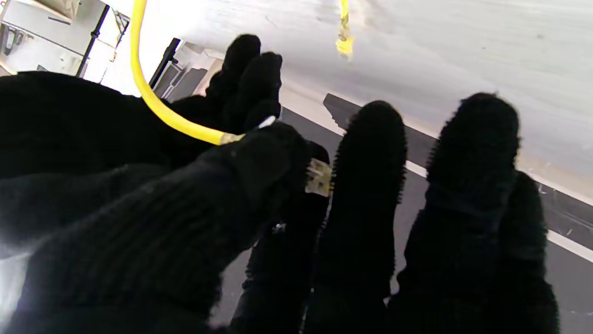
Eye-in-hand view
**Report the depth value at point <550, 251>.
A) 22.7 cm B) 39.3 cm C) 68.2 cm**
B) 39.3 cm

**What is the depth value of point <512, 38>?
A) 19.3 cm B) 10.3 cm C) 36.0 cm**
A) 19.3 cm

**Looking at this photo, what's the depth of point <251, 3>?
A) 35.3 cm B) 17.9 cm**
A) 35.3 cm

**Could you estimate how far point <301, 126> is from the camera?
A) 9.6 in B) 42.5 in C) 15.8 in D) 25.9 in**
D) 25.9 in

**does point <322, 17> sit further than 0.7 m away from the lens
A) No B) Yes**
A) No

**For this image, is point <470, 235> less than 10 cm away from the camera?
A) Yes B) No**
A) Yes

